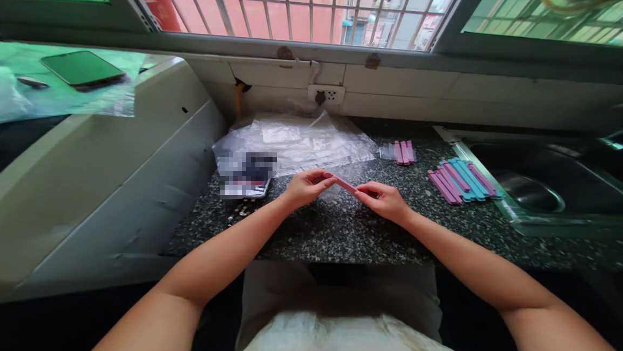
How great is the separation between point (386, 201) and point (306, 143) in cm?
30.2

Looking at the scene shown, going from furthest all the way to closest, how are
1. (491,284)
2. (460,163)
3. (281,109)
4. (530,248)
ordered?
1. (281,109)
2. (460,163)
3. (530,248)
4. (491,284)

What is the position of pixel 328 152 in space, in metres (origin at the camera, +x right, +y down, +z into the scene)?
(0.049, -0.084, 0.463)

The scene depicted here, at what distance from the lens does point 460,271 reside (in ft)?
0.797

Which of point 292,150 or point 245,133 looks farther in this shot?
point 245,133

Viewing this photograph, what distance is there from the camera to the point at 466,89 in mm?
480

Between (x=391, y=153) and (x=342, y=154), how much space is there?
5.78 inches

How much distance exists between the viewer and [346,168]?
0.434m

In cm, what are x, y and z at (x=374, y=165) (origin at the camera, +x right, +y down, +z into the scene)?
(17.3, -3.7, 44.3)

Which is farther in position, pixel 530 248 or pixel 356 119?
pixel 356 119

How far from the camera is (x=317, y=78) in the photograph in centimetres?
50.2

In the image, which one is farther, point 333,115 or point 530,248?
point 333,115

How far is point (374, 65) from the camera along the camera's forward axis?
441 millimetres

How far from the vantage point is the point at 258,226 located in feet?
0.868

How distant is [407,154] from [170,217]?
579 mm

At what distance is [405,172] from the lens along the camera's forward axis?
1.397 feet

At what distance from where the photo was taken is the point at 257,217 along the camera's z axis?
277 mm

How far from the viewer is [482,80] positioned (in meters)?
0.436

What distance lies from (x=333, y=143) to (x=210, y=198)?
1.150ft

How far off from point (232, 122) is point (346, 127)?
386 millimetres

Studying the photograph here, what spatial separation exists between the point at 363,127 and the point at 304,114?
215mm

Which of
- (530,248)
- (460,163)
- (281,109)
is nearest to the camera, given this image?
(530,248)

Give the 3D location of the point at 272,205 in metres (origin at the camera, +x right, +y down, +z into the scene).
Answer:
(-0.062, 0.065, 0.288)
